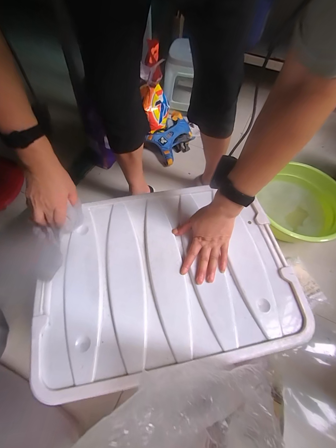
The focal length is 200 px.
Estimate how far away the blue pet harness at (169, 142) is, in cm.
104.6
